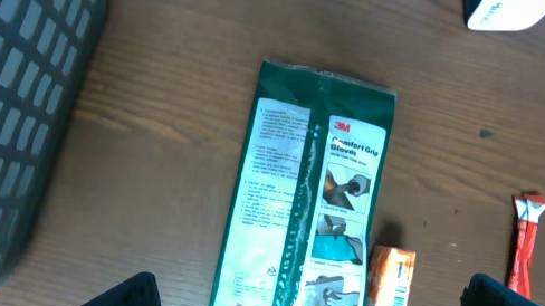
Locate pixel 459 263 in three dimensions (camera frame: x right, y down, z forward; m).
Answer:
(0.198, 0.116, 0.361)

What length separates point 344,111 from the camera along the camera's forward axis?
346 mm

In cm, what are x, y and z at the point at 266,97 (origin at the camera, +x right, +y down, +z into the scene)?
(-0.5, -5.2, 34.6)

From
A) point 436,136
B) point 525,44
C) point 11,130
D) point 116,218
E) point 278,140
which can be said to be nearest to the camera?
point 11,130

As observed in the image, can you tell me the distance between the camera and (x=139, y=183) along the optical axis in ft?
1.209

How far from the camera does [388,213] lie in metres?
0.369

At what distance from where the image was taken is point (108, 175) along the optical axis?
36.9 cm

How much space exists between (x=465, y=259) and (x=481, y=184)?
0.277 ft

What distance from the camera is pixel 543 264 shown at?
36.2 centimetres

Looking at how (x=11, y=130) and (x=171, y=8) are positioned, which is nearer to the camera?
(x=11, y=130)

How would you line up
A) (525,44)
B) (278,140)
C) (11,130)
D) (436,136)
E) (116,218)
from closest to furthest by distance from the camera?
(11,130) < (278,140) < (116,218) < (436,136) < (525,44)

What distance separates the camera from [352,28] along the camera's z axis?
40.8 centimetres

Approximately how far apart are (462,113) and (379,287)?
0.222 m

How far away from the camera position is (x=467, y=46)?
41.0 centimetres

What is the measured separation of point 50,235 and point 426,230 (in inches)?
14.53

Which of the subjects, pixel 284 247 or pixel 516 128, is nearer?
pixel 284 247

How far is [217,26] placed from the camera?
0.403m

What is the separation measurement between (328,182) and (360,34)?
0.615ft

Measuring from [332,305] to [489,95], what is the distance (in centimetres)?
29.7

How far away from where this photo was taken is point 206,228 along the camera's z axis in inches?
14.24

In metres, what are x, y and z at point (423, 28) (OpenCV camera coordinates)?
(0.177, -0.146, 0.412)

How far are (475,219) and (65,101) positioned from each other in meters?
0.424

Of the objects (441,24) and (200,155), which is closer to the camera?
(200,155)
